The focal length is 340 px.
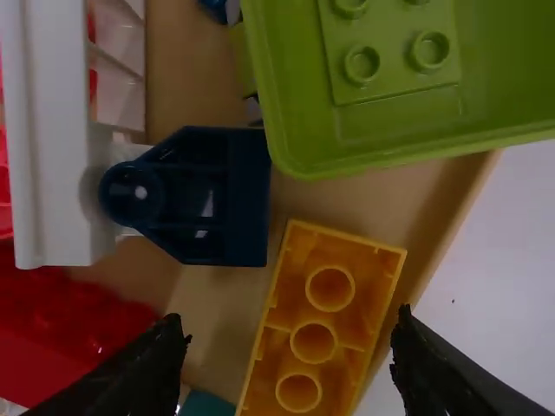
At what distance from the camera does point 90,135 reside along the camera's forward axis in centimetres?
7.0

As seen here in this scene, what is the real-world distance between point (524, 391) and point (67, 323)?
151mm

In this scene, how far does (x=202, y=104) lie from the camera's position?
0.10 meters

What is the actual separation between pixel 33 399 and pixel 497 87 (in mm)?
144

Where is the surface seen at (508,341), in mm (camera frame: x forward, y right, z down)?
(115, 76, 44)

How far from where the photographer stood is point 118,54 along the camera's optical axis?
9.7 cm

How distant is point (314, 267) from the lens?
0.10 m

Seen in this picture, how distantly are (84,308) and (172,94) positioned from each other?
0.07 m

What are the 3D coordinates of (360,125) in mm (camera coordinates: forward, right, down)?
(80, 18, -20)

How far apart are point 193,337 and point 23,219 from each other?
71 millimetres

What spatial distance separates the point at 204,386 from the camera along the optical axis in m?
0.12

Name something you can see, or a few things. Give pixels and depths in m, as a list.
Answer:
- upturned yellow block [314,341]: 0.095 m

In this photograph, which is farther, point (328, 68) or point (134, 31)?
point (134, 31)

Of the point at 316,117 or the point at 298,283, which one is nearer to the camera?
the point at 316,117

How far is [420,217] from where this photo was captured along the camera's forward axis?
4.19 inches

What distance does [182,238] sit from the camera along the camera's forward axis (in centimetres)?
8.3

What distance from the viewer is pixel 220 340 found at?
0.12 m
